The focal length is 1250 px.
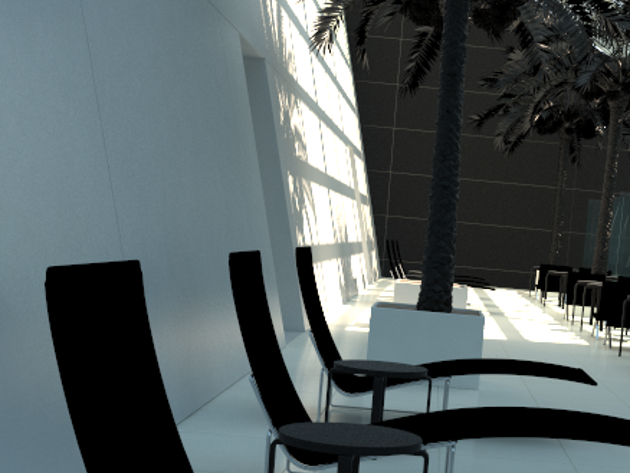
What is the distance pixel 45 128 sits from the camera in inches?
244

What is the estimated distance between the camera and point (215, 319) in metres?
9.66

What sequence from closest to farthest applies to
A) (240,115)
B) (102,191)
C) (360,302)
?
(102,191)
(240,115)
(360,302)

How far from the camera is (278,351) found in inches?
254

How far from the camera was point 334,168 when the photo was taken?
78.8 ft

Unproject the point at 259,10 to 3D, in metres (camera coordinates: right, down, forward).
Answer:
(-0.62, -2.67, 15.65)

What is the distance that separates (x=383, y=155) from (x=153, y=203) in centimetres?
2812

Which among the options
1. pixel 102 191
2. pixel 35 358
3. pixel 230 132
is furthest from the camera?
pixel 230 132

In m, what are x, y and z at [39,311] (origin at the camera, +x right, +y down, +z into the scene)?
(-1.18, 0.34, 5.64)

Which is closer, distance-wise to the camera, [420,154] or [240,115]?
[240,115]

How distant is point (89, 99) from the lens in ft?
23.3

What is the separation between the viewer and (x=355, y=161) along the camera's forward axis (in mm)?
31509

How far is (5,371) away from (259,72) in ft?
35.0

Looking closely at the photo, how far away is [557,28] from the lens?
76.0 feet

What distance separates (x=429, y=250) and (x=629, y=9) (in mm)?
13626

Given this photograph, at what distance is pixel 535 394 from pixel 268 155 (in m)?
5.74

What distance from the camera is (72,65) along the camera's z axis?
686 cm

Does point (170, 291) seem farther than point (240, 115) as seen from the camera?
No

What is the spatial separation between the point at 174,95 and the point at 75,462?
4240 millimetres

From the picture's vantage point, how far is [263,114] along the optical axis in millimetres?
15446

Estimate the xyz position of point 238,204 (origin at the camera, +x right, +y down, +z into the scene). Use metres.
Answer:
(-0.68, -0.27, 11.66)

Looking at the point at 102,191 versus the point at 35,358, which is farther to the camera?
the point at 102,191

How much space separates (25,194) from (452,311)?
648 centimetres
